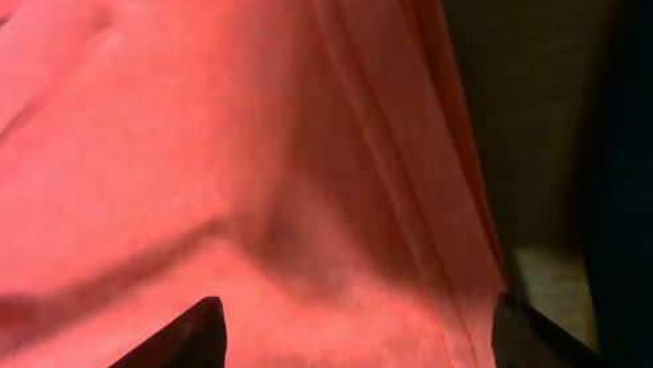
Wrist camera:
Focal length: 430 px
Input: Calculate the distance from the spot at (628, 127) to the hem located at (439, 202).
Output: 1.8 in.
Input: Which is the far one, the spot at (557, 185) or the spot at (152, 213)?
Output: The spot at (152, 213).
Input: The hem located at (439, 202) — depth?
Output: 4.4 in.
